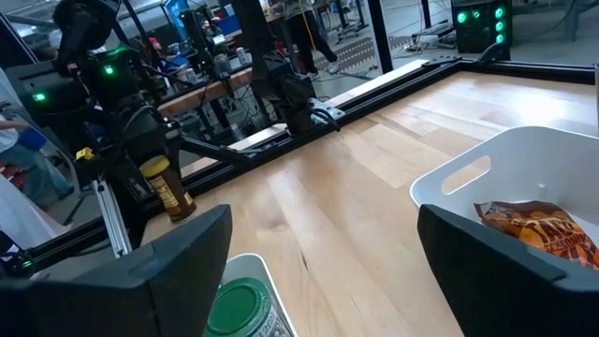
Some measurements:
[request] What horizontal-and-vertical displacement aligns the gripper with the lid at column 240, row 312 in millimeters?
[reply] left by 45 mm; down by 85 mm
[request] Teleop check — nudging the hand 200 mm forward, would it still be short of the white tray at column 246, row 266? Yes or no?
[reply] no
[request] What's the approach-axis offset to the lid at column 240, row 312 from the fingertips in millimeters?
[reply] approximately 40 mm
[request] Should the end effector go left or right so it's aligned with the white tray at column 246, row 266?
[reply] left
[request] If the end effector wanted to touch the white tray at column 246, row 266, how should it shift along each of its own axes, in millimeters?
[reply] left by 56 mm; down by 113 mm; forward by 115 mm
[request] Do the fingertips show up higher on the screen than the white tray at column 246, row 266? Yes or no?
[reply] yes
